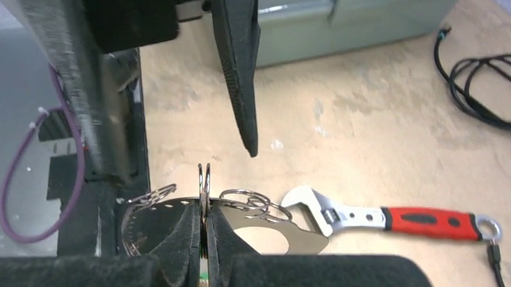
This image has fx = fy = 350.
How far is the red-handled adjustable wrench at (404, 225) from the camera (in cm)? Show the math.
True span ~ 25.0 cm
Edges: (281, 205), (497, 240)
Span in pixels = sqrt((497 - 281)**2 + (240 - 205)**2) = 219 px
Distance from the camera = focal length * true span / span in pixels = 350 * 25.0 / 219 = 40.0 cm
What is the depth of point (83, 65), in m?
0.118
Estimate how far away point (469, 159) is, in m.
0.466
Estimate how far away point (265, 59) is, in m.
0.553
